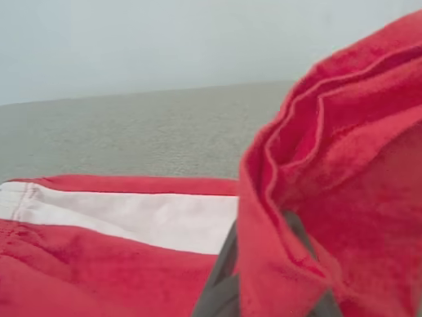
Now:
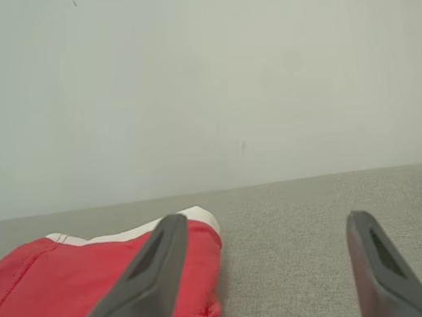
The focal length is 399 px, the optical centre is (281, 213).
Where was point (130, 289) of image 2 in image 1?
on the gripper
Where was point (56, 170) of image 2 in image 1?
[111, 43]
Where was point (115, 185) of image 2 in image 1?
[175, 64]
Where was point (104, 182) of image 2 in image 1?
[162, 60]
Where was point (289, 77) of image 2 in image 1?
out of view
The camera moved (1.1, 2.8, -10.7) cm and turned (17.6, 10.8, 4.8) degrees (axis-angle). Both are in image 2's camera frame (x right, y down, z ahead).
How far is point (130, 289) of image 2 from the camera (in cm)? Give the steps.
Same point in image 1: it moves with the camera, so can't triangulate
Depth ≈ 8.3 cm
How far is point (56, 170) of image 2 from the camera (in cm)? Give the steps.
Same point in image 1: (111, 43)
Lens distortion: small
With the camera's turn undone = (111, 43) rotated by (-17.6, -10.8, -4.8) degrees = (21, 183)
Shift in x = 21 − 56 = -35 px
Pixels from centre = 21 − 281 = -260 px
Depth = (focal length × move right − pixels from centre × move ahead) / shift = (399 × 1.1 − (-260) × (-10.7)) / (-35) = (438.9 − 2782) / (-35) = -2343.1 / (-35) = 66.9 cm
